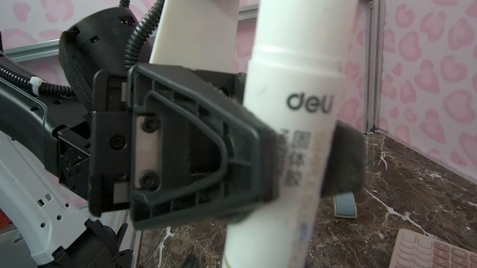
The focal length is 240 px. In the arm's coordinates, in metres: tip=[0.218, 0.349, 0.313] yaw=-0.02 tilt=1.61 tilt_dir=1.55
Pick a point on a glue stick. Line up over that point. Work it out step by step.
Glue stick: at (295, 42)
Going straight down, the gripper lands at: (239, 249)
Gap right in the picture ≈ 0.025 m
Gap up in the picture ≈ -0.009 m (measured in the arm's xy plane; from this camera angle, the point appears above the landing spot)
Picture right, in the arm's axes = (cos(yaw), sin(yaw)) = (cos(-0.02), sin(-0.02)) = (1.000, -0.020)
Picture up, in the arm's axes = (-sin(yaw), cos(yaw)) = (0.020, 1.000)
Move = gap right * picture right + gap up * picture up = 0.025 * (1.000, -0.020) + (-0.009) * (0.020, 1.000) = (0.025, -0.009) m
Goal = tip + move = (0.218, 0.349) + (0.025, -0.009) = (0.243, 0.340) m
Length of the move = sqrt(0.025^2 + (-0.009)^2) = 0.027 m
Lined up before the move (within 0.02 m)? 0.027 >= 0.02, so no
